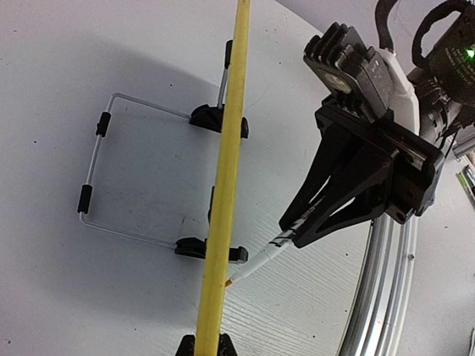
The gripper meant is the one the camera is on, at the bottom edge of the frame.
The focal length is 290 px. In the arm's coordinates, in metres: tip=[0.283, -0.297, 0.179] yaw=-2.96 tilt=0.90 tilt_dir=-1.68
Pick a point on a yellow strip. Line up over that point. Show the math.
Yellow strip: at (211, 308)
Going straight down, the gripper lands at: (147, 324)
Offset right in the image: about -0.011 m (measured in the arm's xy plane; from this camera angle, the point appears right of the landing spot)
Offset up in the image: about 0.012 m
Image right, in the arm's axes = (cos(yaw), sin(yaw)) = (cos(-2.96), sin(-2.96)) = (-0.984, -0.181)
Image up, in the arm's axes = (-sin(yaw), cos(yaw)) = (0.181, -0.984)
Move = offset right * image right + offset up * image up = -0.011 * (-0.984, -0.181) + 0.012 * (0.181, -0.984) = (0.013, -0.010) m
New position = tip + move = (0.283, -0.297) + (0.013, -0.010) = (0.296, -0.307) m
Length of the move = sqrt(0.013^2 + (-0.010)^2) = 0.016 m
Lined up before moving (within 0.02 m)? 0.016 < 0.02, so yes
